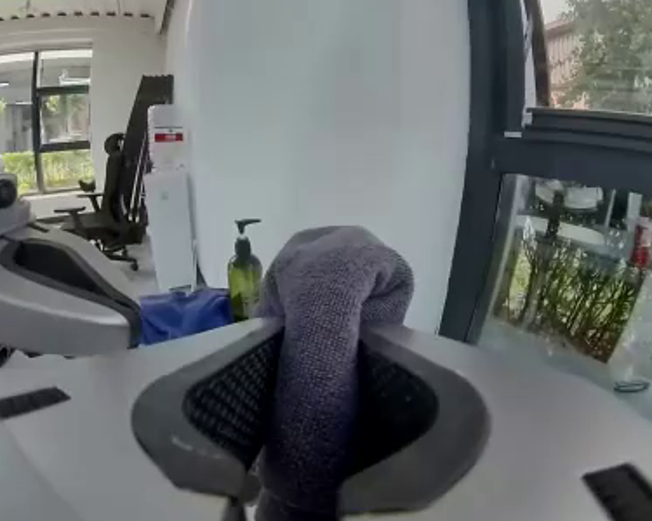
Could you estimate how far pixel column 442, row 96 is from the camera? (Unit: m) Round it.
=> 0.35 meters
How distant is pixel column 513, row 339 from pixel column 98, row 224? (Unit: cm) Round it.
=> 253 centimeters
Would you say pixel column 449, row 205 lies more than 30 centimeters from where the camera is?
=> Yep
